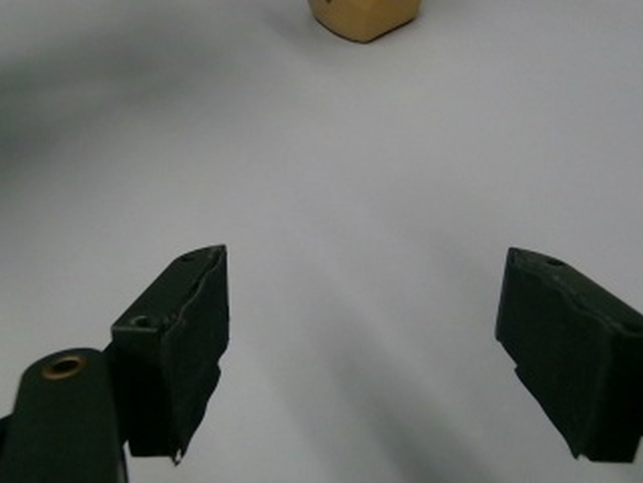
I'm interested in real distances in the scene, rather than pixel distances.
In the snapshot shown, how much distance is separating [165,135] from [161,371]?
0.750 feet

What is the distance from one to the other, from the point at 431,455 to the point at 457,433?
12 millimetres

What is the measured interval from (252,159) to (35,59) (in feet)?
0.81

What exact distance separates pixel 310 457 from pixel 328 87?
0.680ft

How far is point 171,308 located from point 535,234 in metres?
0.17

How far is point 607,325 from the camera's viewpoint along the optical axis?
69mm

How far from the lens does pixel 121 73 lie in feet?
1.05

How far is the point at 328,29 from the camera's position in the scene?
0.31 m

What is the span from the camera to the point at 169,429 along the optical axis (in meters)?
0.07

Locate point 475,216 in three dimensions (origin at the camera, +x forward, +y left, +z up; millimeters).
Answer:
(199, -70, 11)

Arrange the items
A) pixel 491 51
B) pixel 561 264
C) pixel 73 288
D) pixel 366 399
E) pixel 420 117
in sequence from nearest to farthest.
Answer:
pixel 561 264 < pixel 366 399 < pixel 73 288 < pixel 420 117 < pixel 491 51

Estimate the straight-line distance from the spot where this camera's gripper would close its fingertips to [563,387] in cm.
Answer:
5.3

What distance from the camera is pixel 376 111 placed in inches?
9.84

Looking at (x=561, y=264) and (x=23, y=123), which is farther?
(x=23, y=123)

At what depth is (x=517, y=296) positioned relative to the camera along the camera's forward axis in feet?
0.31

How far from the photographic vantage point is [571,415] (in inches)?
3.02

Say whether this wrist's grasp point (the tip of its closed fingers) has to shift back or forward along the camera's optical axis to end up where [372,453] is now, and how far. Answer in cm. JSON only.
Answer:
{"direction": "forward", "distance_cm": 3.8}

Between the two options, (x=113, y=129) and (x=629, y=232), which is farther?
(x=113, y=129)

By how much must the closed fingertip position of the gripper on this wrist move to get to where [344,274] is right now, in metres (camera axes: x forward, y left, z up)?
(0.080, -0.001, -0.008)

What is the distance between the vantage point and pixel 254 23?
0.33 metres

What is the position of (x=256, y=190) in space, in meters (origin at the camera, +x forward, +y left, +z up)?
(0.230, 0.034, 0.027)

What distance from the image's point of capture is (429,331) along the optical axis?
17.2 cm

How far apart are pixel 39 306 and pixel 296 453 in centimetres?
14.6

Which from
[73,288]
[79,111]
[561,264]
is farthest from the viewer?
[79,111]

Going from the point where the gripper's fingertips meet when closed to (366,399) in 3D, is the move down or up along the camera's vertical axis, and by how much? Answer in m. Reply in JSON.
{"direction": "down", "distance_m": 0.052}

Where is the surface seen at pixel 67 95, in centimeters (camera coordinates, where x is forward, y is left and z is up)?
(31.3, 18.4, 10.5)

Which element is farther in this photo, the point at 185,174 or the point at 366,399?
the point at 185,174
